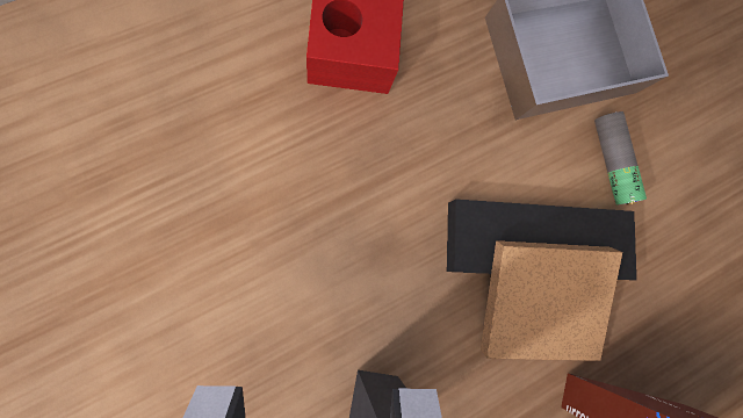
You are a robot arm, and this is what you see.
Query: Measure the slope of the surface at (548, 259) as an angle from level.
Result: ~19°
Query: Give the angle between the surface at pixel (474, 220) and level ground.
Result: ~0°
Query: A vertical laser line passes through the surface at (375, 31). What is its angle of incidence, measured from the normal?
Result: ~0°
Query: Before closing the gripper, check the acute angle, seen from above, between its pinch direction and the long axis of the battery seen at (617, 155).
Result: ~77°
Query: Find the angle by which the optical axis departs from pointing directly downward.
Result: ~10°
